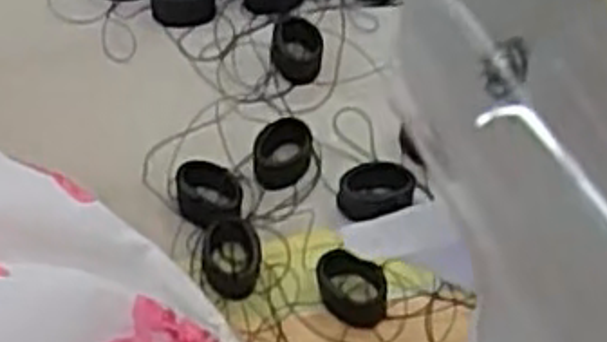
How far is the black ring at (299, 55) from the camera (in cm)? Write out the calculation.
Endpoints: (296, 15), (296, 86)
Real span ≈ 2.2 cm
Span in the image = 86 - 15 = 71 px
Focal length ≈ 1120 px
Distance = focal length × real span / span in the image = 1120 × 2.2 / 71 = 34.7 cm
